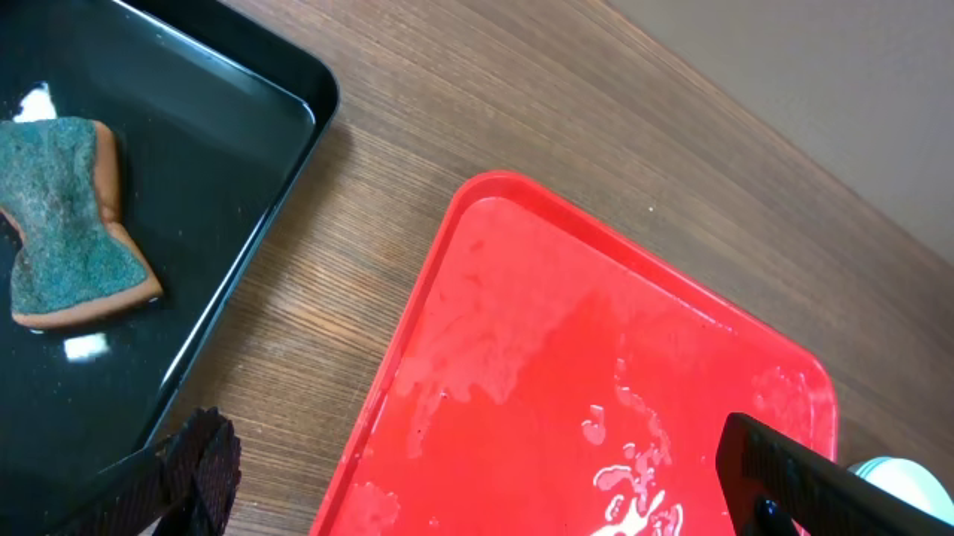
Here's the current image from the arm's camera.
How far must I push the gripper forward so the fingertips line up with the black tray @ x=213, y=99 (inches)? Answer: 8.8
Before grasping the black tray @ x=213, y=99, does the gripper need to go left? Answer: yes
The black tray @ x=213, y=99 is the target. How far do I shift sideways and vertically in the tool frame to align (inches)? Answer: left by 6.1, then up by 1.5
